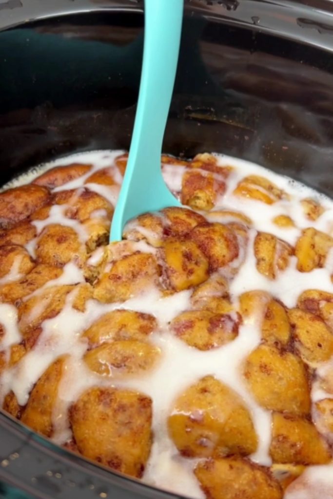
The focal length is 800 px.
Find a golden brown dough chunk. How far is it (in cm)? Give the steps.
Position in the image: (113, 429)
Opposite edges: (85, 392), (144, 470)
Span in pixels = sqrt((144 - 85)^2 + (470 - 392)^2) = 98 px
True span ≈ 4.6 cm
Distance = focal length * true span / span in pixels = 800 * 4.6 / 98 = 37.6 cm
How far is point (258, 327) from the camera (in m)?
0.42
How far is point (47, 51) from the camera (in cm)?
48.8
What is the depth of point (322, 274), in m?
0.46
